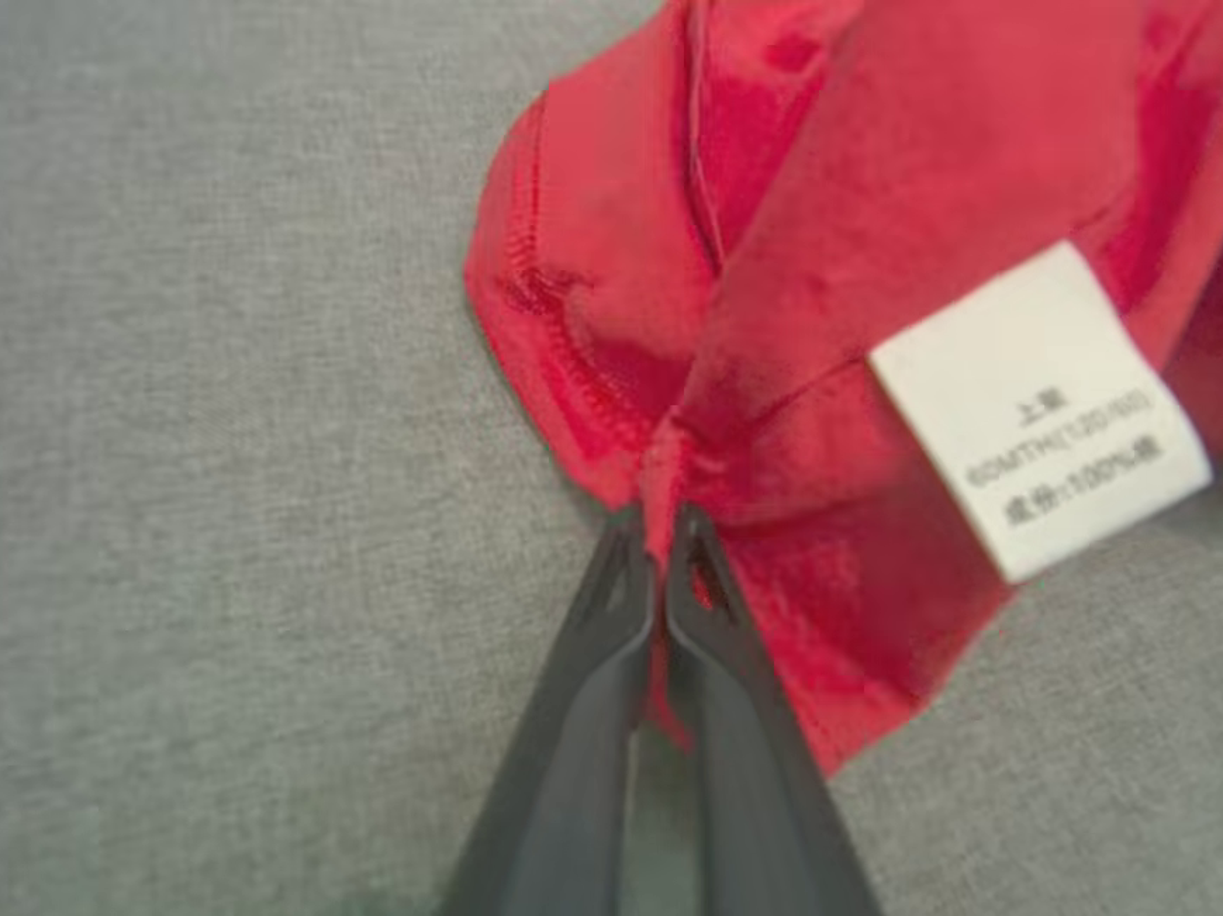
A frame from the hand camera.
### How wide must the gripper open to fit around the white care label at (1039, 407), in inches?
Maybe 1.0 inches.

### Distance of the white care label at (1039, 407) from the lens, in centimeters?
7.5 centimeters or so.

